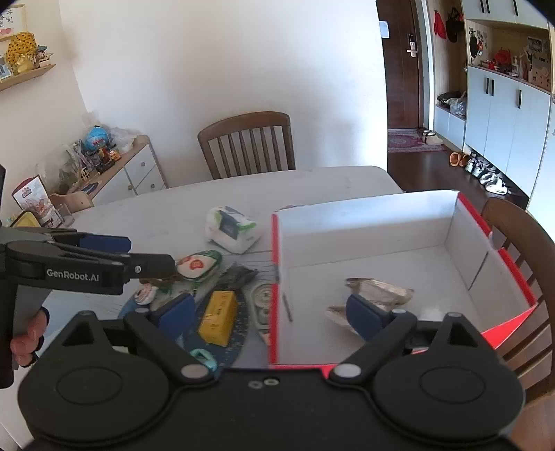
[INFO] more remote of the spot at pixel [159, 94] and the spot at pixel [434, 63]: The spot at pixel [434, 63]
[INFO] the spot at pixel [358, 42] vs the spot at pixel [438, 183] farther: The spot at pixel [438, 183]
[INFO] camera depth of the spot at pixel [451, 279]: 31.6 cm
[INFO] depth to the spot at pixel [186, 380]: 5.2 cm
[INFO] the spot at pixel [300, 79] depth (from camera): 106.6 cm
